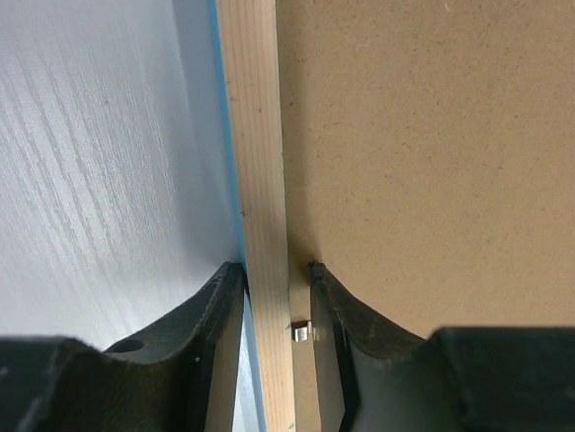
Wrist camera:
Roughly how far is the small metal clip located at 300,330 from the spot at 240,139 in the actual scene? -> ~3 inches
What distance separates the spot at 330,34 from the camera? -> ~4 inches
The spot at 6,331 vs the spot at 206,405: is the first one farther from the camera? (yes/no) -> yes
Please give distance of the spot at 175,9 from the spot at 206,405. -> ~4 inches
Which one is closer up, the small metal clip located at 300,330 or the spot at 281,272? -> the spot at 281,272
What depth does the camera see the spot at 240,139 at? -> ~5 inches
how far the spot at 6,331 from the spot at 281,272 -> ~4 inches
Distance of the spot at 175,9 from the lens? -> ~4 inches
